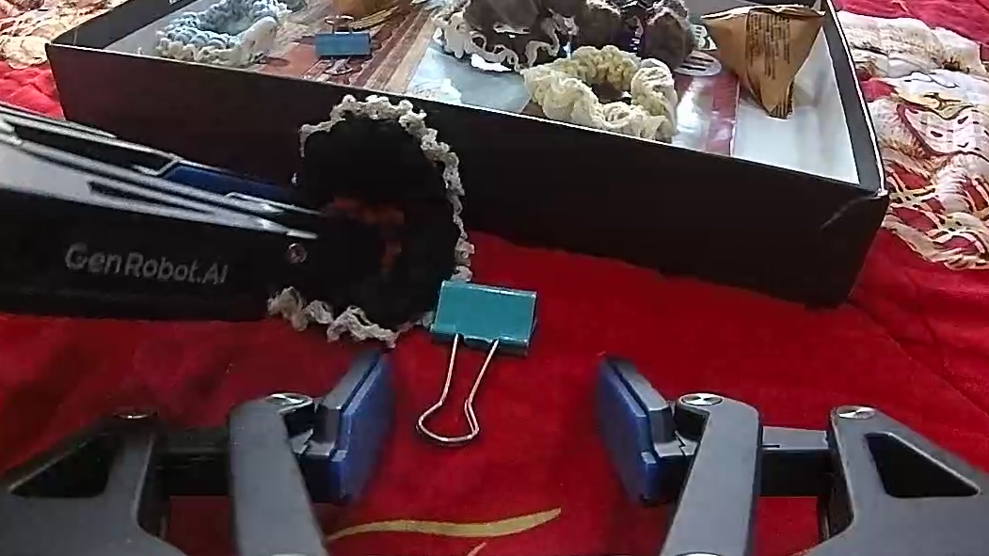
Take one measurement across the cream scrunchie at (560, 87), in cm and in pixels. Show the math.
True size ≈ 5.9 cm
Opposite edges: (524, 70), (677, 102)
Size in pixels = √((677 - 524)² + (102 - 70)²) = 156 px
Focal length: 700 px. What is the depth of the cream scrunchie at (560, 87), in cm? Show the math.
Depth = focal length × true size / size in pixels = 700 × 5.9 / 156 = 26.5 cm
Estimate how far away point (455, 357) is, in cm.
17.4
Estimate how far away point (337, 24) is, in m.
0.34
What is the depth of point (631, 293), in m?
0.20
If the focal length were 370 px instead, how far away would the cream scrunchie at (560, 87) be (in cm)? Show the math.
Depth = focal length × true size / size in pixels = 370 × 5.9 / 156 = 14.0 cm
